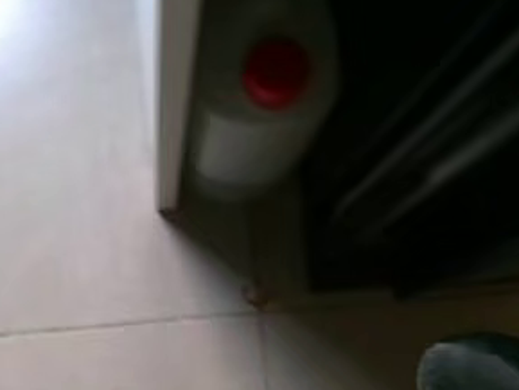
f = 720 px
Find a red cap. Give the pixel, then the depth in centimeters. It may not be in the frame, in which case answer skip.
(266, 101), 47.3 cm
